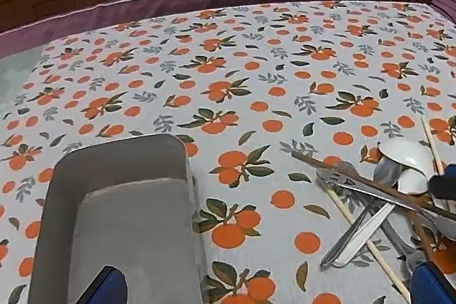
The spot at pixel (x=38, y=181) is 0 mm above the table.
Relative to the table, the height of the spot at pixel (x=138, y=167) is 22 mm.
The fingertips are 127 mm off the table.
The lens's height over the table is 245 mm.
